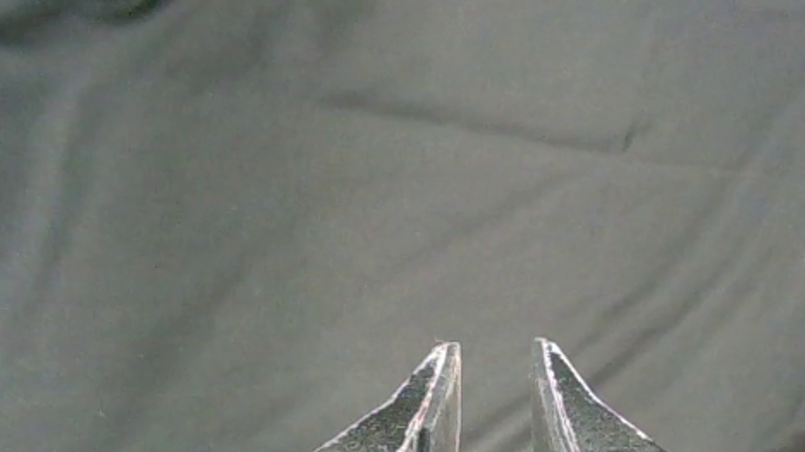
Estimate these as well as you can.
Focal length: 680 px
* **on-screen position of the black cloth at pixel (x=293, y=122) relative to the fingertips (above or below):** above
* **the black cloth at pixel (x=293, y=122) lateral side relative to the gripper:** left
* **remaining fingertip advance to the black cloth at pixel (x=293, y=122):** 127 mm
